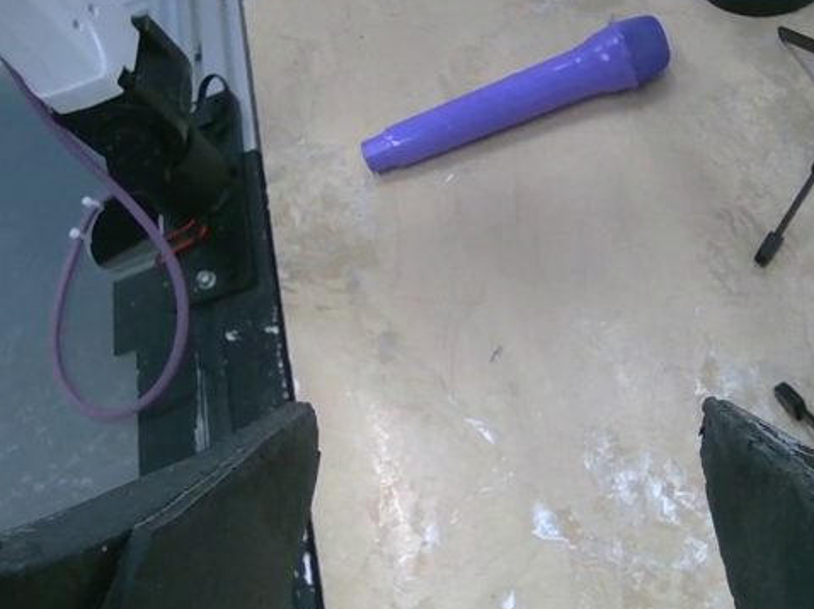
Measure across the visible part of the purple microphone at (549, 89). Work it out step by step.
Real size ≈ 23.0 cm
Endpoints: (374, 171), (665, 36)
Apparent size = √((665 − 374)² + (171 − 36)²) = 321 px
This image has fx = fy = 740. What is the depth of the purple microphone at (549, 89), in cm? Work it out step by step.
Depth = focal length × real size ÷ apparent size = 740 × 23.0 ÷ 321 = 53.0 cm
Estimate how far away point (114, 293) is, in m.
0.563
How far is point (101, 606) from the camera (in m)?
0.070
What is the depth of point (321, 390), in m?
0.498
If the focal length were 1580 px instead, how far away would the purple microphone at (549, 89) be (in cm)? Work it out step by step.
Depth = focal length × real size ÷ apparent size = 1580 × 23.0 ÷ 321 = 113.2 cm
